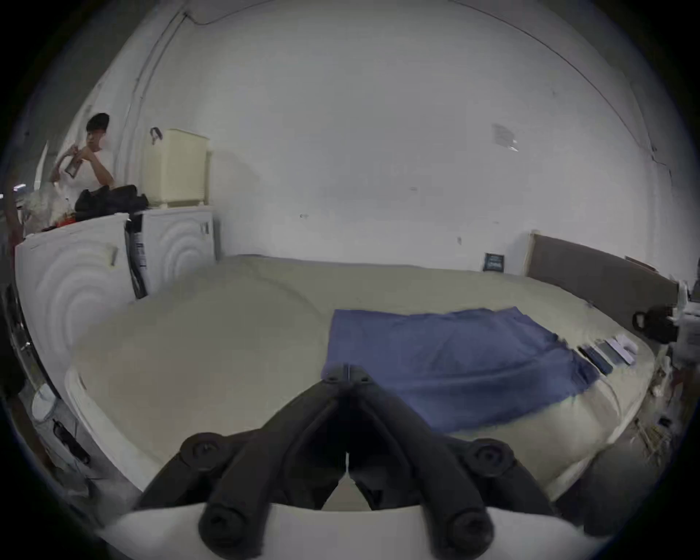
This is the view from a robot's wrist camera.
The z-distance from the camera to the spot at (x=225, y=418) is 22 cm.
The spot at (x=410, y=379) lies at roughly 32 cm from the camera.
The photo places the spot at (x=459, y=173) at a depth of 105 cm.
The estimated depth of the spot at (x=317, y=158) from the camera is 108 cm.
